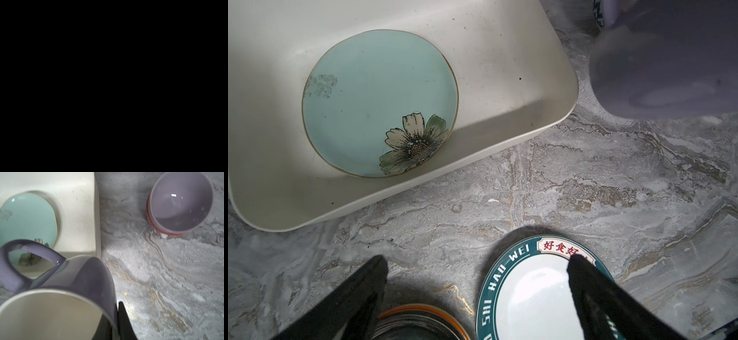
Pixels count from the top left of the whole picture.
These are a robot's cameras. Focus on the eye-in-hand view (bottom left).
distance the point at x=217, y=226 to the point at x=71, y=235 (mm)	404
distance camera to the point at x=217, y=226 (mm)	238
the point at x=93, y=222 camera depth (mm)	277
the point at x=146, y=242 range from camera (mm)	261
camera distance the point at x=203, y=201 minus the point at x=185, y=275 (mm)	-71
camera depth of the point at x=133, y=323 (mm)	269
